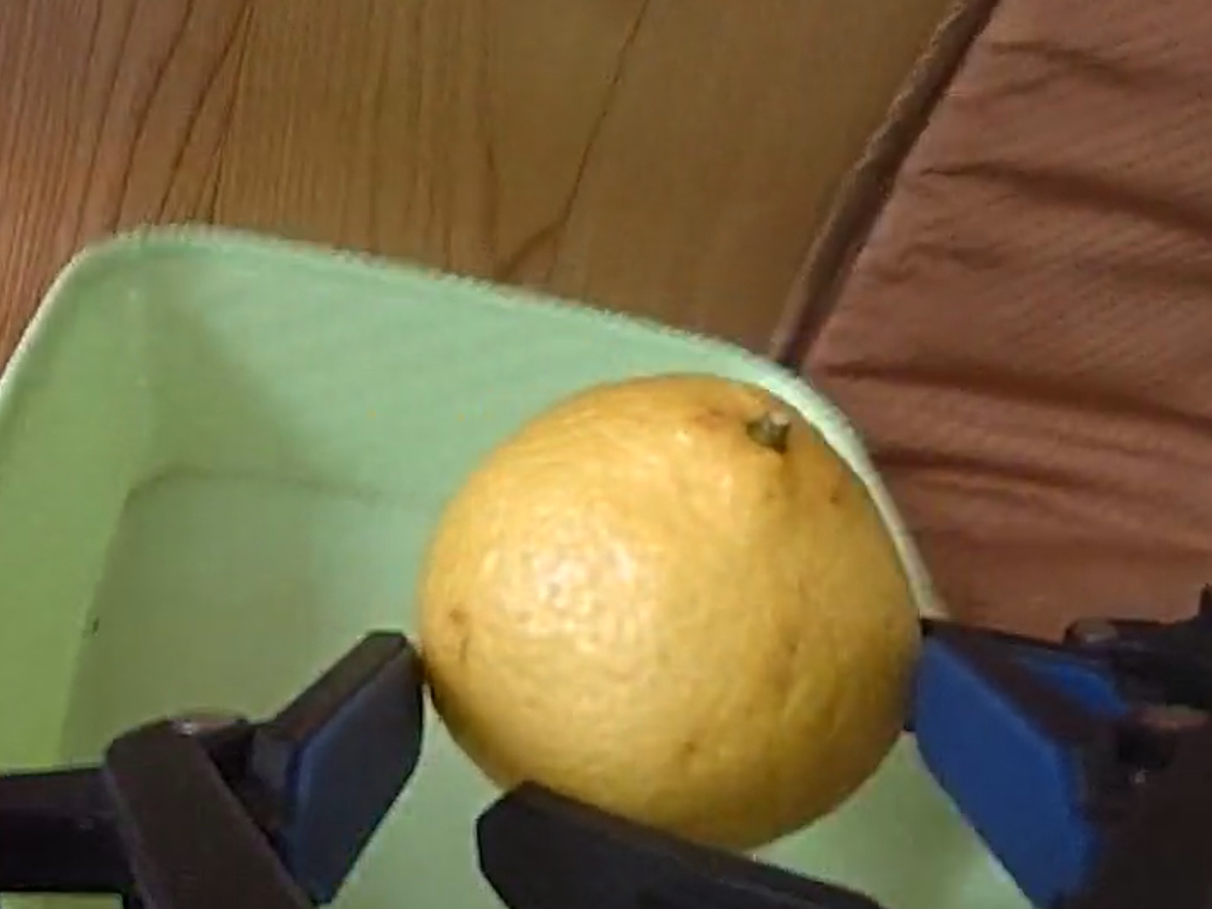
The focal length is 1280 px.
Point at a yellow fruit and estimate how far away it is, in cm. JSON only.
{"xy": [664, 593], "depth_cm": 13.6}
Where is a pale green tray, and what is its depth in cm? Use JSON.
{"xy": [228, 439], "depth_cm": 26.7}
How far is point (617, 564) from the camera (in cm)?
13.7
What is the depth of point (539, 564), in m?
0.140
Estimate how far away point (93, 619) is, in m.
0.222
